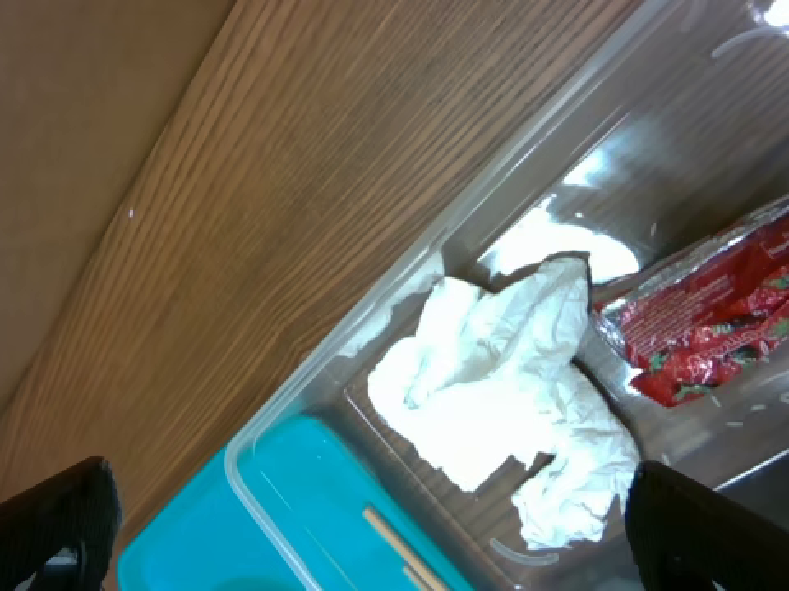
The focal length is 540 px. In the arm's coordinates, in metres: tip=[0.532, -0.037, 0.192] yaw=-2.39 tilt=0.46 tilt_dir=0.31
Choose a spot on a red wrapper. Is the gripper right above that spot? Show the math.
Red wrapper: pixel (715, 306)
Spot straight below the gripper: (523, 288)
Offset right in the image ≈ 0.076 m
Offset up in the image ≈ 0.003 m
Image right, in the arm's axes = (cos(yaw), sin(yaw)) = (cos(-2.39), sin(-2.39)) = (-0.731, -0.683)
Image up, in the arm's axes = (-sin(yaw), cos(yaw)) = (0.683, -0.731)
Move = offset right · image right + offset up · image up = 0.076 · (-0.731, -0.683) + 0.003 · (0.683, -0.731) = (-0.054, -0.054) m
Target = tip + move = (0.532, -0.037) + (-0.054, -0.054) = (0.478, -0.091) m
Distance to move = √((-0.054)² + (-0.054)²) = 0.076 m
Lined up (within 0.02 m)? 0.076 ≥ 0.02, so no
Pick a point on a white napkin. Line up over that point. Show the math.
White napkin: pixel (479, 391)
Spot straight below the gripper: (523, 288)
Offset right in the image ≈ -0.017 m
Offset up in the image ≈ -0.052 m
Image right, in the arm's axes = (cos(yaw), sin(yaw)) = (cos(-2.39), sin(-2.39)) = (-0.731, -0.683)
Image up, in the arm's axes = (-sin(yaw), cos(yaw)) = (0.683, -0.731)
Move = offset right · image right + offset up · image up = -0.017 · (-0.731, -0.683) + (-0.052) · (0.683, -0.731) = (-0.023, 0.050) m
Target = tip + move = (0.532, -0.037) + (-0.023, 0.050) = (0.509, 0.013) m
Distance to move = √((-0.023)² + 0.050²) = 0.055 m
Already lined up (within 0.02 m)? 0.055 ≥ 0.02, so no
